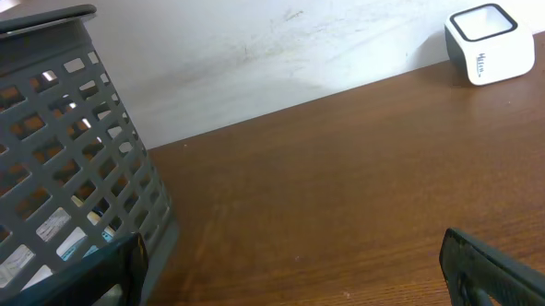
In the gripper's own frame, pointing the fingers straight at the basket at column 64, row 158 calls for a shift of 19.8 cm to the left and 5.3 cm down.
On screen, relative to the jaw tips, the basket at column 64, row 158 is higher.
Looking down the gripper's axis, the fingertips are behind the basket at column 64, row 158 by 14.9 cm.
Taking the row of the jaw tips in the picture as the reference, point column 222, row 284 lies below it.
